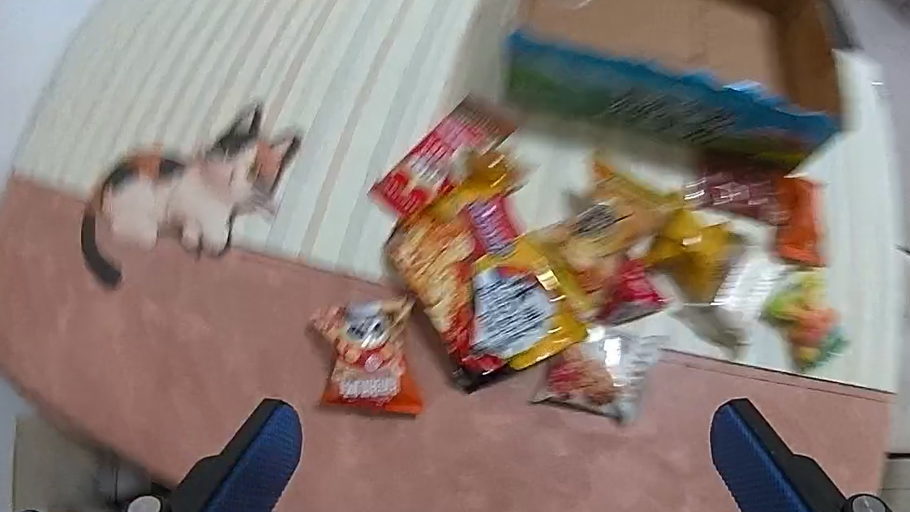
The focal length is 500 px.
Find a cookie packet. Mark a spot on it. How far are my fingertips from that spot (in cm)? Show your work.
Where the fingertips would meet: pixel (503, 381), depth ≈ 13.1 cm
Cookie packet: pixel (368, 376), depth ≈ 36.8 cm
Ahead = object depth - fingertip depth = 36.8 - 13.1 = 23.7 cm
Right of the fingertips ≈ -10.5 cm
Down from the fingertips ≈ 6.2 cm
Straight-line distance = √(ahead² + right² + down²) = √(23.7² + (-10.5)² + 6.2²) = 26.7 cm
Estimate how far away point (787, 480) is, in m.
0.08
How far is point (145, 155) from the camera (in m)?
0.45
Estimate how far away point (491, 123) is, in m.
0.47
